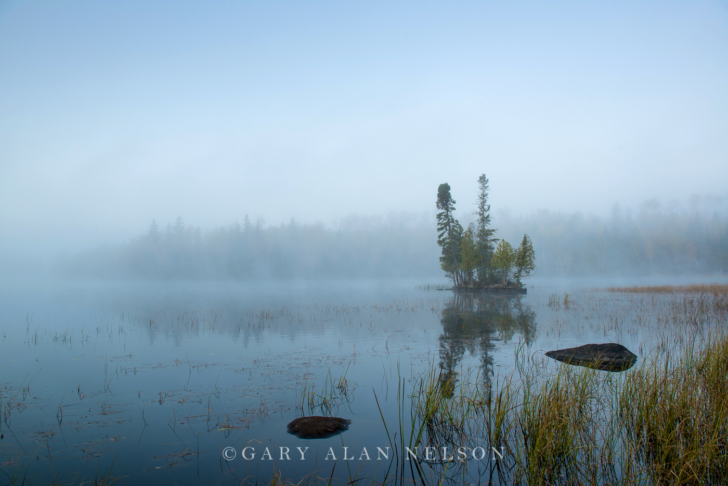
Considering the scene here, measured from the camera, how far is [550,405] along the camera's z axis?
18.1ft

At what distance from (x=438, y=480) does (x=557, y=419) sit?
6.19ft

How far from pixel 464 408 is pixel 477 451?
1695 mm

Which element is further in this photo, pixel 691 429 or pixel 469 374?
pixel 469 374

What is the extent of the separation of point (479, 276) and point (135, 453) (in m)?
57.5

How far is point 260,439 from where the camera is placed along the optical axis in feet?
20.8

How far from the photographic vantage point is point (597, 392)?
7699 mm

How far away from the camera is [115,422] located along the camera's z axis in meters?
7.20

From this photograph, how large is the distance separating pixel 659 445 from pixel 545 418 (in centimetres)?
159

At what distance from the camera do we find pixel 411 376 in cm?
1004

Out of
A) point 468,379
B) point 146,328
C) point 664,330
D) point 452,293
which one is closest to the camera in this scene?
point 468,379

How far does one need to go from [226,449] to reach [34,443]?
335 cm

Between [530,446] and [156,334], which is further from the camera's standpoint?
[156,334]

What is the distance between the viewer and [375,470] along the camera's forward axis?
5.33 metres

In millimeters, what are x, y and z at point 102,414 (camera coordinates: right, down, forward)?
(-5518, 3611, 7633)

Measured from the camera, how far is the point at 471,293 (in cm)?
5206

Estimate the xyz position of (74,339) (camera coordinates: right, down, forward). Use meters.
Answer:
(-13.17, 4.38, 16.45)

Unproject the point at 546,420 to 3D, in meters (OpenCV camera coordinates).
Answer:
(2.58, 2.52, 5.13)

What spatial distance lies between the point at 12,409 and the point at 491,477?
9.77m

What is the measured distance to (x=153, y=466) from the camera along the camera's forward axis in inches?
220

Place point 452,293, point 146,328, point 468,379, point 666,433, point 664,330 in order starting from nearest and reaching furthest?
point 666,433, point 468,379, point 664,330, point 146,328, point 452,293

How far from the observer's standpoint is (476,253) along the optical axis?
188 ft

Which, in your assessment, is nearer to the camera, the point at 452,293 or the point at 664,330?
the point at 664,330
